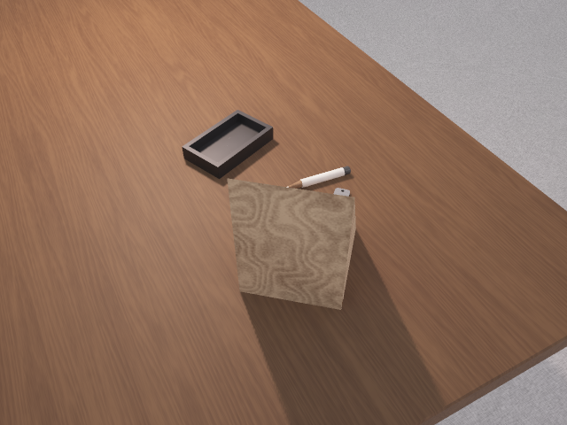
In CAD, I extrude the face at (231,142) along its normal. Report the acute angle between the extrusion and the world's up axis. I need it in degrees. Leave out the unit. 0
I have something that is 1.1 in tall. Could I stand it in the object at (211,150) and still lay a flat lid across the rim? No.
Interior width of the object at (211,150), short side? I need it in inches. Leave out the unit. 2.1
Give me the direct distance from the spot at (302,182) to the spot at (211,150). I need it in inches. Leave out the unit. 5.4
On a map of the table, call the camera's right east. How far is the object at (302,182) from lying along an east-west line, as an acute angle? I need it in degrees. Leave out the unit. 23
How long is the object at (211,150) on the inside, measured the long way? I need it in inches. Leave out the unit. 3.7
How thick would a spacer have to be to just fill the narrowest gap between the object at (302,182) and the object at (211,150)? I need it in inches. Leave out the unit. 3.1
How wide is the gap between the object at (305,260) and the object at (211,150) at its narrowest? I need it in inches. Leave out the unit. 3.5
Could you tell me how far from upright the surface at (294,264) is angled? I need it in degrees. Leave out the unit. 0
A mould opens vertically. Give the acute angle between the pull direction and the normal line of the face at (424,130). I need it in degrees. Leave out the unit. 0
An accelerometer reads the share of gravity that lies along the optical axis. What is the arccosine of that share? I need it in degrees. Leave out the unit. 44
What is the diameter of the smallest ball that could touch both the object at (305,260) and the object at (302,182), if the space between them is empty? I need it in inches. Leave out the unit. 1.7
